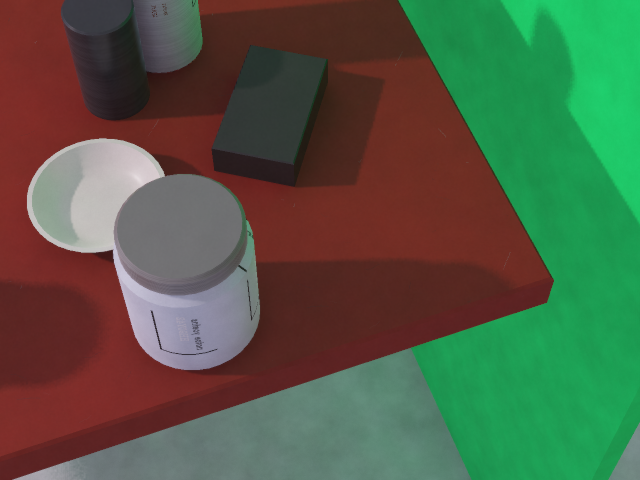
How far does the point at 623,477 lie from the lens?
140.0cm

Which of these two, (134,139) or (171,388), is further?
(134,139)

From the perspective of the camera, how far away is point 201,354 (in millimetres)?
626

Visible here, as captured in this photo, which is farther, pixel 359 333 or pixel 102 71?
pixel 102 71

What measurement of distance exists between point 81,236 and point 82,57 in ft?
0.352

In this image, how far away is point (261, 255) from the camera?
68.8 centimetres

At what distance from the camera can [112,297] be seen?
0.673m

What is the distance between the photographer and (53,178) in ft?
2.314

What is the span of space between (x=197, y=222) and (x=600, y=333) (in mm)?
423

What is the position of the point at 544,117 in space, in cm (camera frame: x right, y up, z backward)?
(16.9, 9.2, -87.6)

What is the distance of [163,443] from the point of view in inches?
56.11

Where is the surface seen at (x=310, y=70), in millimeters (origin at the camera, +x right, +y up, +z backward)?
(-6, 107, -735)

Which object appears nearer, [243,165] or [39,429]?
[39,429]

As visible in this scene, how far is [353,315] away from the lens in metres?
0.666

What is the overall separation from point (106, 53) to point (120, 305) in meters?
0.150

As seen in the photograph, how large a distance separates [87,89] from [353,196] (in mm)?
178

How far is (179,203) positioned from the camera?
59.3 cm
